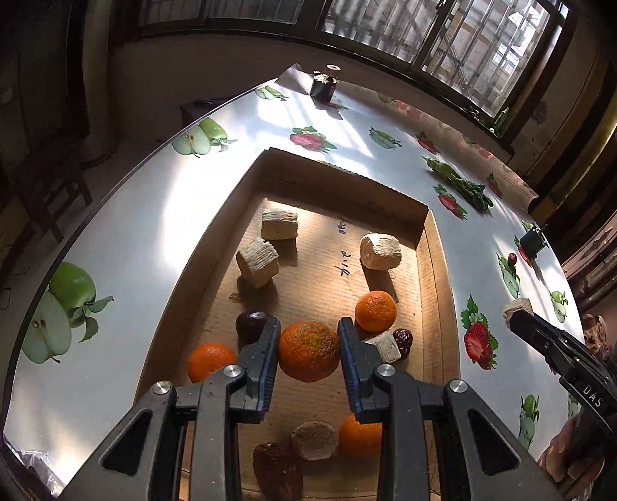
Quick one: point 387,141 or point 346,91, which is farther out from the camera?
point 346,91
Please compare point 208,297 and point 298,109 and say which is nearer to the camera.
point 208,297
Say how far point 346,91 is from point 158,102. In centimeters, please.
135.6
how about point 216,394, is it farther than 12 centimeters from the camera
no
